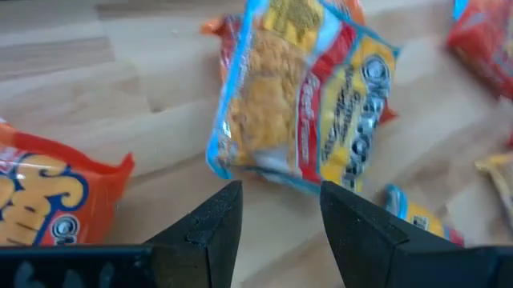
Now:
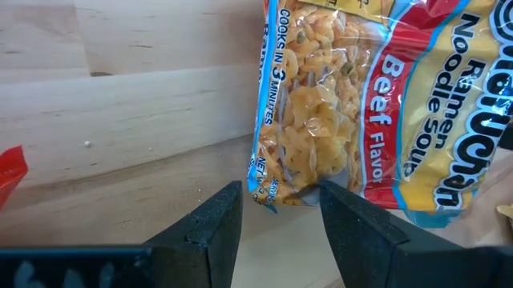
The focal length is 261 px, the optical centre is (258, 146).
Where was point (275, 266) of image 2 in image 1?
[280, 218]
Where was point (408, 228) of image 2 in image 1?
on the gripper
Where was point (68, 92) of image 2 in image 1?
[141, 124]
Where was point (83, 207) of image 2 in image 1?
[158, 187]
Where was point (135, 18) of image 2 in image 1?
[170, 75]
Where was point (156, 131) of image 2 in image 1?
[192, 139]
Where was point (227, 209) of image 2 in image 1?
on the gripper
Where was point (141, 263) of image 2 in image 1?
on the gripper
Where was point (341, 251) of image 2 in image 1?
on the gripper
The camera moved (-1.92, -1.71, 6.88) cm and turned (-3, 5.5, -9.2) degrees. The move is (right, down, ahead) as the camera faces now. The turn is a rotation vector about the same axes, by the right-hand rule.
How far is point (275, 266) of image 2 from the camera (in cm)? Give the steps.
Match in image 1: (280, 218)
Lens distortion: small
Without the rotation = (280, 218) rotated by (3, -5.5, 9.2) degrees = (244, 204)
Shift in y = 204 - 266 = -62 px
Pixels from centre = 204 - 146 = 58 px
Depth = (focal length * move down - pixels from centre * move ahead) / shift = (261 * (-1.71) - 58 * 6.88) / (-62) = (-446.31 - 399.04) / (-62) = -845.35 / (-62) = 13.6 cm
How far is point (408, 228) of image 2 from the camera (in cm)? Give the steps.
Match in image 1: it moves with the camera, so can't triangulate
Depth: about 6.6 cm
